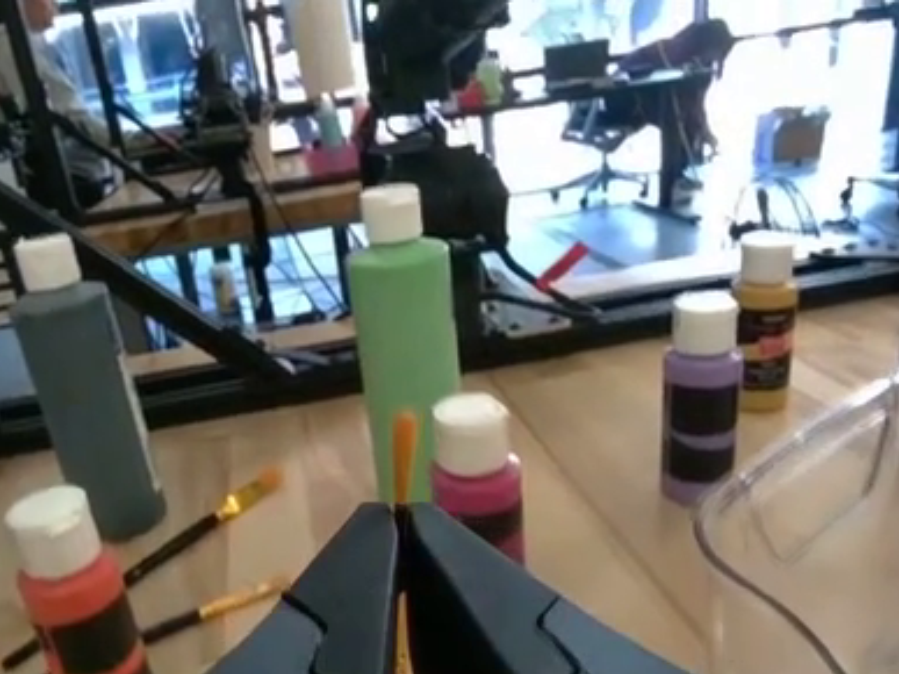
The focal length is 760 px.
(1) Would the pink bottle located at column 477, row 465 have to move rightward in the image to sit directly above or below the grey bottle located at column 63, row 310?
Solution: no
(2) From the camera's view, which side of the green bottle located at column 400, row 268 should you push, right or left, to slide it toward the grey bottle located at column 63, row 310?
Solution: right
